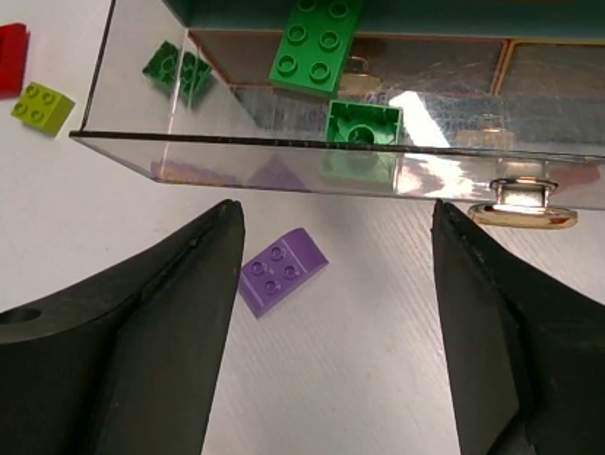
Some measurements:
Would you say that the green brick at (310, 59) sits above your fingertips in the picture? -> yes
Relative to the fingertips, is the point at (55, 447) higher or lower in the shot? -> lower
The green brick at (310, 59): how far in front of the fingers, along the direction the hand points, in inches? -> 4.8 in
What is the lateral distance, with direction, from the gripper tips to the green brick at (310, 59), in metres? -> 0.018 m to the left
